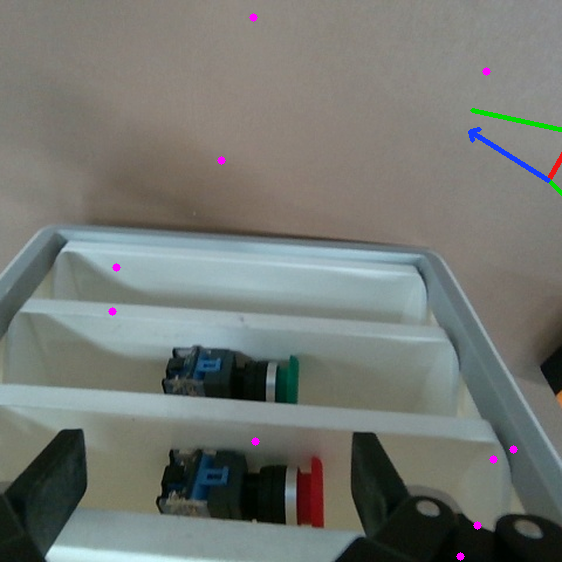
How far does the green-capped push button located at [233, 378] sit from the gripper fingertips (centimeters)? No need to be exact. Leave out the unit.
10
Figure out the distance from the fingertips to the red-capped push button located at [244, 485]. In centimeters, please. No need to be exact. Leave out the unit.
6
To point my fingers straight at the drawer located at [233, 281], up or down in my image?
up
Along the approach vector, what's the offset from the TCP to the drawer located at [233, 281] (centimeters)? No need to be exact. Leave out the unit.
17
